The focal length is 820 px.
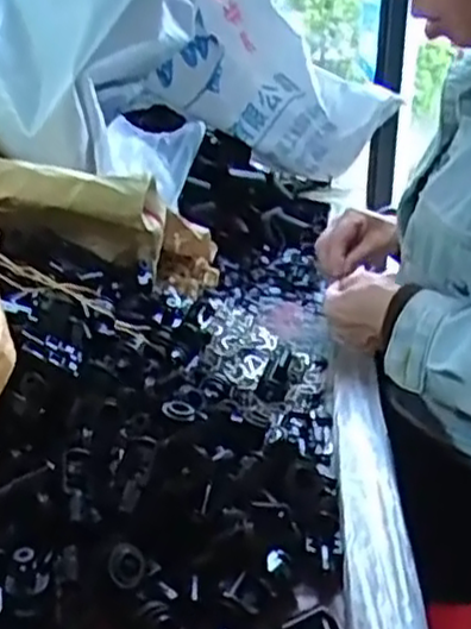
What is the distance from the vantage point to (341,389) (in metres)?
0.78

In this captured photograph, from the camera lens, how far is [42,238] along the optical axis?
839 mm

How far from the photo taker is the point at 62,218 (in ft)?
2.71

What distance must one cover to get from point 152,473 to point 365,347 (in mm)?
343

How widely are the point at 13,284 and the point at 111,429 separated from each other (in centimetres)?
21.6

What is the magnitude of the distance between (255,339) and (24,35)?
47.4 cm

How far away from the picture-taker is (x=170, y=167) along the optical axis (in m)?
0.99

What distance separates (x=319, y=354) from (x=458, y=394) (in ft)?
0.60

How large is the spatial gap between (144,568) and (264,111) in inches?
36.87

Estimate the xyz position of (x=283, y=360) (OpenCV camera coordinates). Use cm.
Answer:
(4.6, 4.5, 79.3)

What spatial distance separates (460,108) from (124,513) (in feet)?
1.57

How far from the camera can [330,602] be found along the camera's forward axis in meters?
0.54

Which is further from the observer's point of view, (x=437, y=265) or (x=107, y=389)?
(x=437, y=265)

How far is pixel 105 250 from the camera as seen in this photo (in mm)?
875

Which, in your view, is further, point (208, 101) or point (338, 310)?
point (208, 101)

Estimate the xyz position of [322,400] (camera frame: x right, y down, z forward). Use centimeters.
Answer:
(8.2, 8.1, 77.6)

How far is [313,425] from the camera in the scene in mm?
719

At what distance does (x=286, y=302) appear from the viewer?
1011 millimetres

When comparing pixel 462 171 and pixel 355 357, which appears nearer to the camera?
pixel 462 171

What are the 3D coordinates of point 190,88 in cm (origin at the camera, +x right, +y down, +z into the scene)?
(-6.8, -34.0, 125.4)

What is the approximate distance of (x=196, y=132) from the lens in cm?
98.5

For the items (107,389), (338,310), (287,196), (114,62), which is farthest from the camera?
(287,196)

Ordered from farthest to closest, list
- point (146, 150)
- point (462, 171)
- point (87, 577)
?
point (146, 150) → point (462, 171) → point (87, 577)
